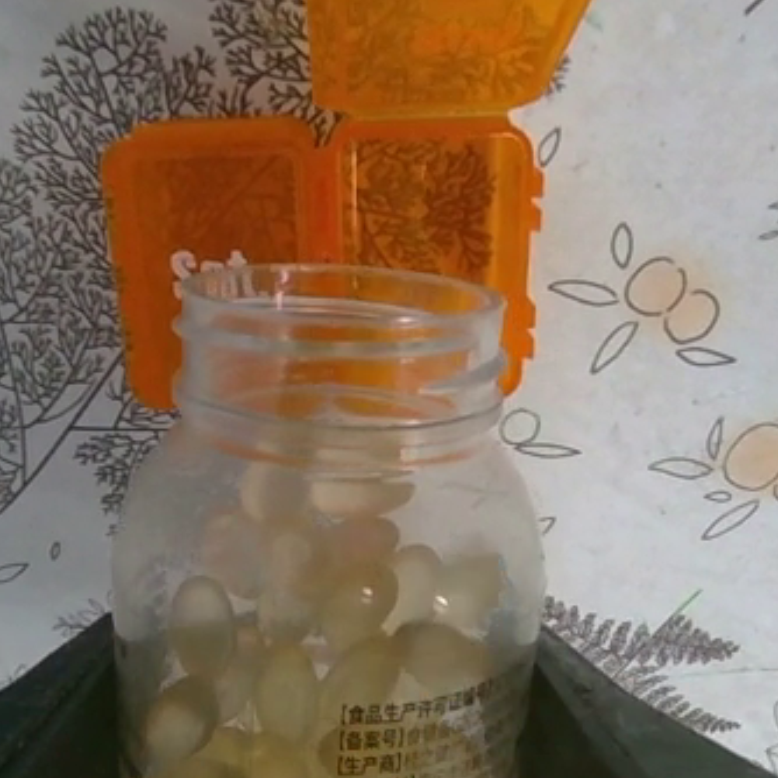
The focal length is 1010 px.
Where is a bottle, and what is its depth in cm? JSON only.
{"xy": [327, 553], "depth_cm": 10.1}
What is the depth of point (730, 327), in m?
0.16
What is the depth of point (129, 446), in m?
0.18
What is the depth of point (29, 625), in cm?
19.9
